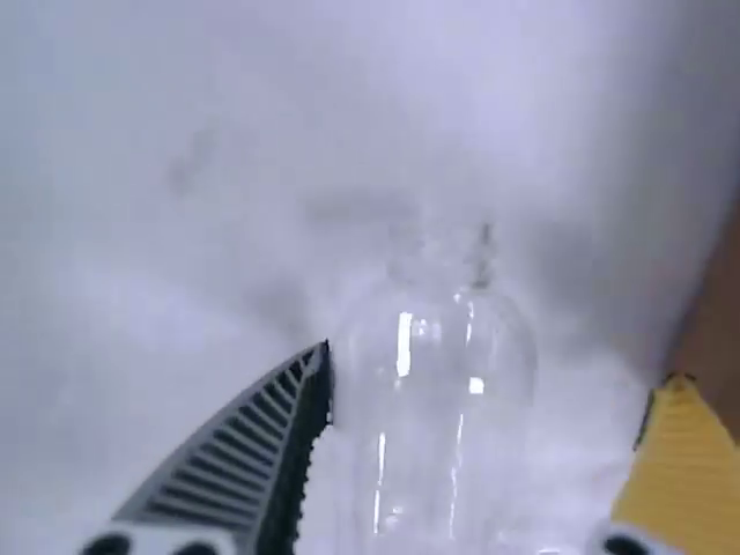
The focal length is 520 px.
As far as I can tell, the surface at (405, 183) is 121 millimeters from the camera.
Taking depth into account, the surface at (334, 333) and the surface at (639, 185) are 82 millimeters apart.
From where the picture was taken, the surface at (73, 478) is about 154 millimeters away.
